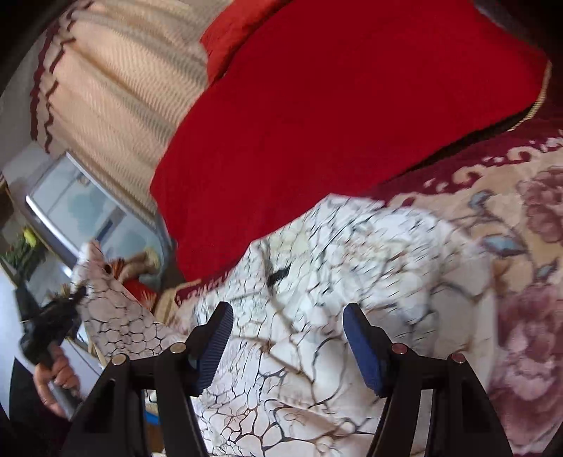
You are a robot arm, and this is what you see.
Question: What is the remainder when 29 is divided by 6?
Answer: The remainder is 5.

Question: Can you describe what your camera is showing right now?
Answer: My two dark gripper fingers are over a crumpled white cloth with a dark crackle-like pattern, lying on a floral-patterned surface. A large red cushion or fabric piece is behind it. On the left, a hand is holding a black device, with a window-like frame and a striped beige fabric further back.

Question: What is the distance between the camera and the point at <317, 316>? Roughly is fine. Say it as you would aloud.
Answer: eighteen centimetres

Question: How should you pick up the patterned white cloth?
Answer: Pinch a raised fold gently, then lift slowly.

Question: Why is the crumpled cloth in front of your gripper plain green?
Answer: It isn't; it's white with dark crackle-like lines.

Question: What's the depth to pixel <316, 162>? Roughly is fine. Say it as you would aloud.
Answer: thirty-nine centimetres

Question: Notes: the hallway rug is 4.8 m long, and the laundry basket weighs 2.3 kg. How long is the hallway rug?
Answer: 4.8 m

